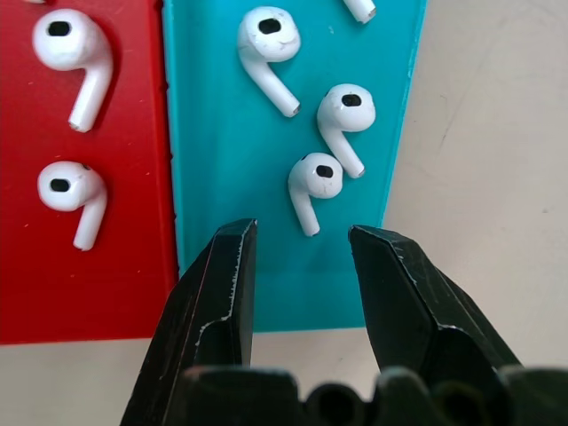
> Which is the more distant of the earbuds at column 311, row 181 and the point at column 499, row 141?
The point at column 499, row 141.
